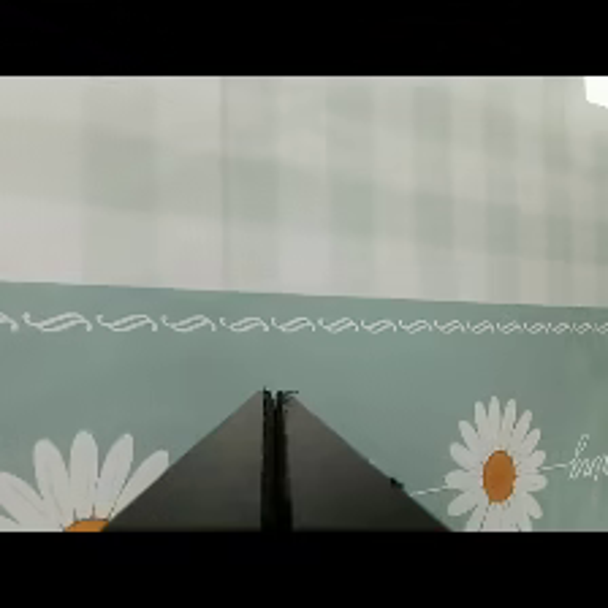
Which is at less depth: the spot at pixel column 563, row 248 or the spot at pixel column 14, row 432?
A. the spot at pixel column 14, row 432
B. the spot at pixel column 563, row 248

A

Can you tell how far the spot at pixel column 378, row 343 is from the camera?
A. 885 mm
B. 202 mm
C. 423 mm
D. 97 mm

C

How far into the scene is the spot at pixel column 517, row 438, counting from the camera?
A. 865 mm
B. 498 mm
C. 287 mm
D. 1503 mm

B

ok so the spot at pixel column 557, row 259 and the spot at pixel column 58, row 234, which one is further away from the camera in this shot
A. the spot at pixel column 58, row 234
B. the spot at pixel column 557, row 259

B

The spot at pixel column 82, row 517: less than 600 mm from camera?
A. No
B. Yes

B

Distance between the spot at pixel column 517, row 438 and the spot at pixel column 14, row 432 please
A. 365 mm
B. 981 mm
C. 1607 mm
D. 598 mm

A

